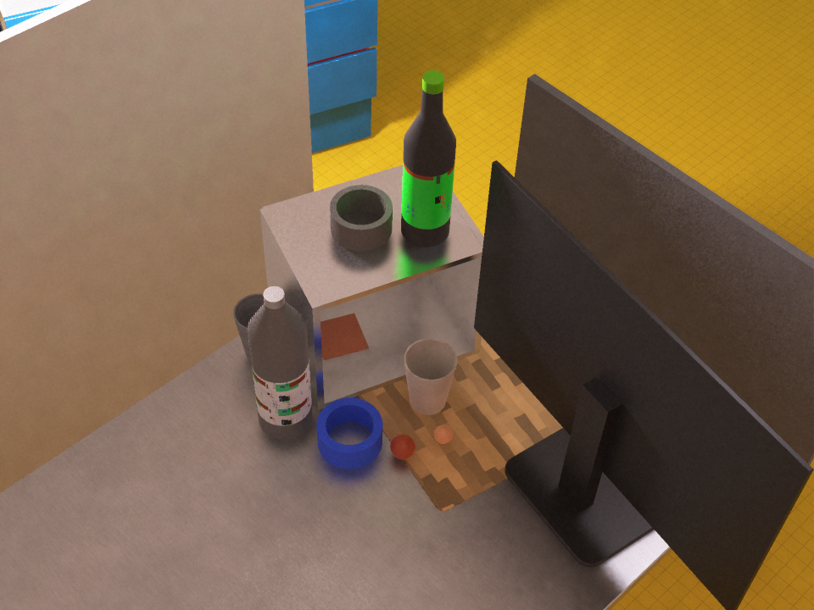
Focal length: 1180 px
In this image, the spot at (376,165) is behind the ball at pixel (403,446) by roughly 1.3 meters.
In this image, the spot at (58,315) is behind the monitor at pixel (625,410) by roughly 0.6 meters.
In this image, the spot at (152,235) is behind the spot at (309,416) by roughly 0.3 meters.
